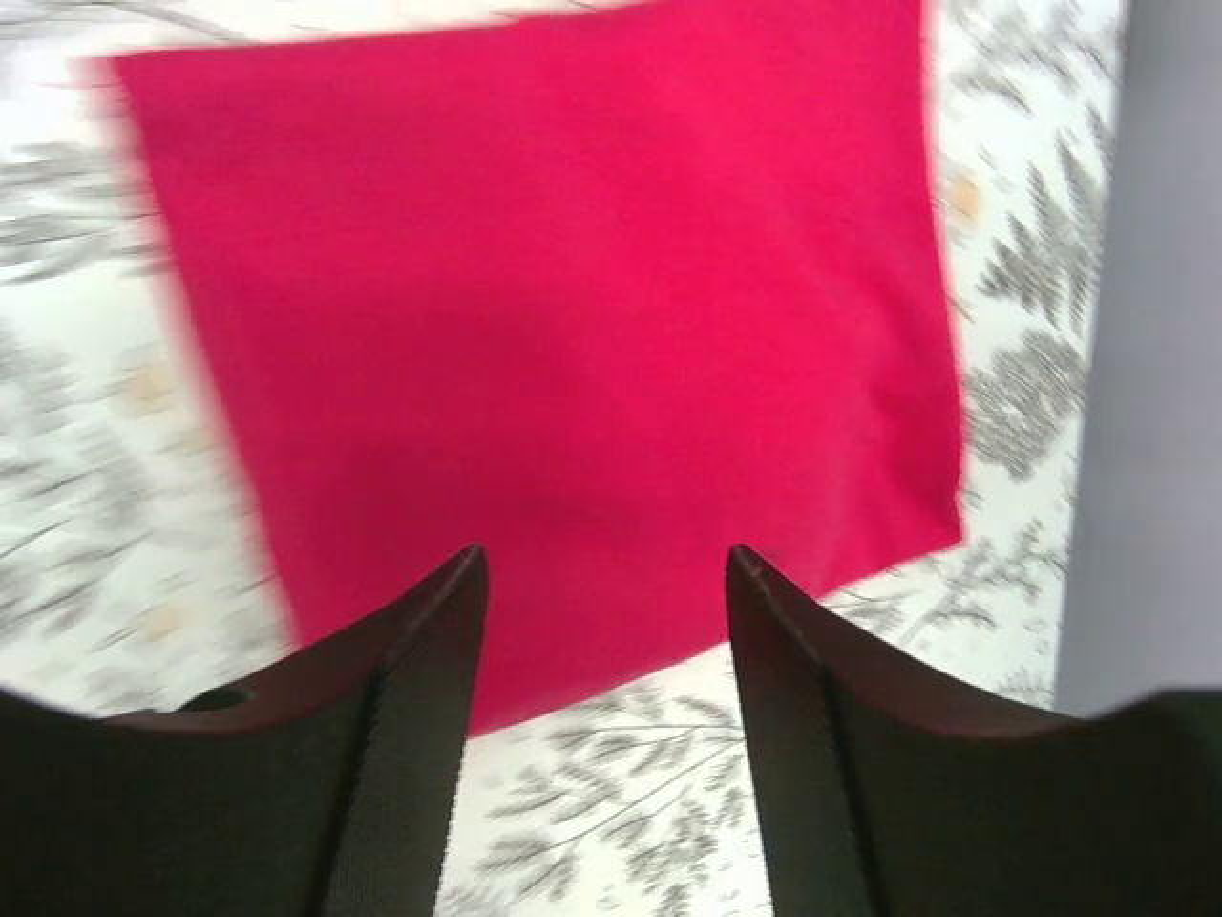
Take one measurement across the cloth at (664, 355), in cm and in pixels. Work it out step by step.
Real span ~ 24.6 cm
Opposite edges: (220, 401), (947, 326)
Span in pixels = sqrt((947 - 220)**2 + (401 - 326)**2) = 731 px
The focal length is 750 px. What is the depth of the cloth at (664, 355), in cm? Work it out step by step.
Distance = focal length * real span / span in pixels = 750 * 24.6 / 731 = 25.2 cm
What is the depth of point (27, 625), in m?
0.205
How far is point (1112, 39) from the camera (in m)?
0.294
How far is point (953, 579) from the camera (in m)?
0.297
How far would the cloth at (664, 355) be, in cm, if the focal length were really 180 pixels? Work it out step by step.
Distance = focal length * real span / span in pixels = 180 * 24.6 / 731 = 6.1 cm
